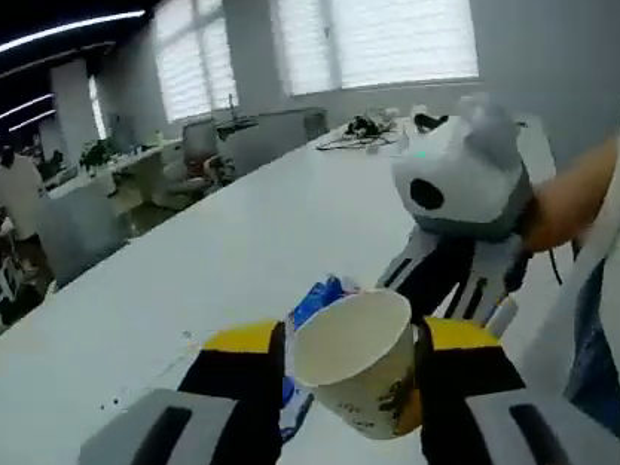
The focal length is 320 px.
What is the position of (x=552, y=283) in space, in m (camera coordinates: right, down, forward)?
(0.388, 0.101, 0.397)

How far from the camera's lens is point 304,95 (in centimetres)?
255.1

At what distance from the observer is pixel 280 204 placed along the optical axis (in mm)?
956

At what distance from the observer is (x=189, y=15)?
2916 millimetres

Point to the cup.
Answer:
(357, 358)

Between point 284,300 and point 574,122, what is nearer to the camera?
point 284,300

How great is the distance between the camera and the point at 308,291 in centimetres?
57.2

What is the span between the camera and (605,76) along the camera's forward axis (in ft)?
3.653

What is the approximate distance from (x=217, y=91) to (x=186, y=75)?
26.93 inches

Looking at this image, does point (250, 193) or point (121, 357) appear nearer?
point (121, 357)

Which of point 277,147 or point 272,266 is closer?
point 272,266

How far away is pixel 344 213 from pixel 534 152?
28.04 inches

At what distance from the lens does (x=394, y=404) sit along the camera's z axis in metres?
0.135

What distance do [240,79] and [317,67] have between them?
0.975 metres

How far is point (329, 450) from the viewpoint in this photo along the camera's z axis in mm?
301

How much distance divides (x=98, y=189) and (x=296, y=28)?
2.044m

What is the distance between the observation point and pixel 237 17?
2539mm

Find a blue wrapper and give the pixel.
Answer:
(312, 306)

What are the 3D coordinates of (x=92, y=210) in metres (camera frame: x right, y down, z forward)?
(-1.104, -0.060, 1.306)
